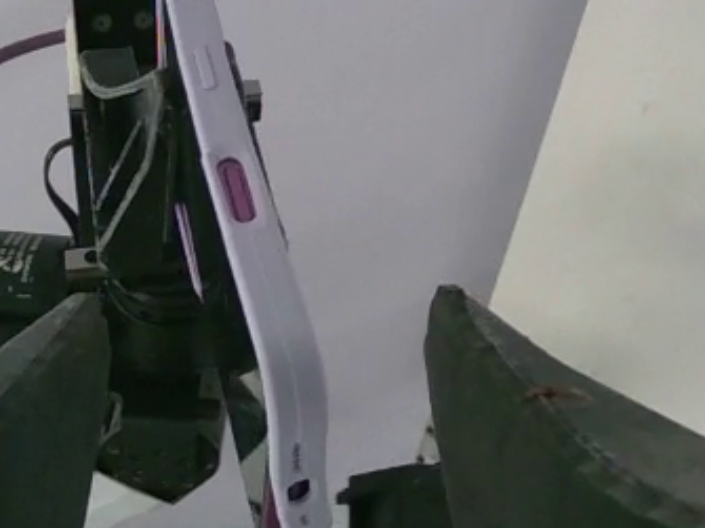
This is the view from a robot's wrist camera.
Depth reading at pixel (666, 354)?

It's roughly 0.574 meters from the lens.

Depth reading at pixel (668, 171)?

It's roughly 0.627 meters from the lens.

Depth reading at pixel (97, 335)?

It's roughly 0.130 meters from the lens.

